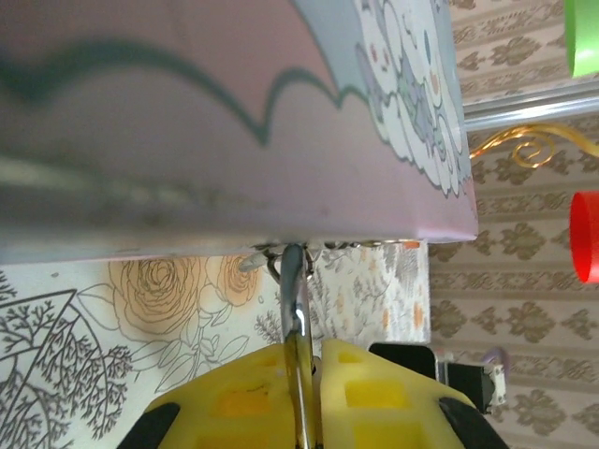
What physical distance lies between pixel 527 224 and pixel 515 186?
7.6 centimetres

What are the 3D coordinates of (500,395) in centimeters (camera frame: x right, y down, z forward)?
(10.3, 8.9, 18.9)

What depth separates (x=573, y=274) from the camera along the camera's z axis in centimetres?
60.8

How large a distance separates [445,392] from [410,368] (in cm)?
13.9

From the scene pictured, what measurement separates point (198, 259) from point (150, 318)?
0.092 feet

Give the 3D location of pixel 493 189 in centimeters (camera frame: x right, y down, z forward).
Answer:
(36.7, -6.9, 69.6)

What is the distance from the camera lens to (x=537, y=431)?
1.894 ft

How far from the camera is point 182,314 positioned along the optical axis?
0.125 meters

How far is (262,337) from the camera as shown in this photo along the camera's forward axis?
16.8cm

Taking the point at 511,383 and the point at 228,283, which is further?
the point at 511,383

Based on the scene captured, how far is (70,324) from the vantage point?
0.298 feet

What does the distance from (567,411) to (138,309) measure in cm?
70.7

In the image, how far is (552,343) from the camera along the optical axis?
1.959 ft

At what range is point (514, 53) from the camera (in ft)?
1.918

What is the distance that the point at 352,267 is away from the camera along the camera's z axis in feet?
0.939

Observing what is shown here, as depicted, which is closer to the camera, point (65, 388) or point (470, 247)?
point (65, 388)

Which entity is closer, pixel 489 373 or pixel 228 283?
pixel 228 283
